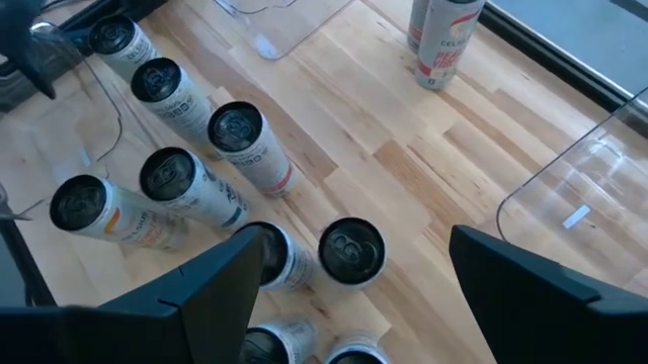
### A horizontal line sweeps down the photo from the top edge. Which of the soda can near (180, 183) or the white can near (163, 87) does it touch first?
the white can

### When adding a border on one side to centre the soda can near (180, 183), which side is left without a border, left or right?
right

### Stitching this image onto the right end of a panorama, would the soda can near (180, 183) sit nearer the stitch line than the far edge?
yes

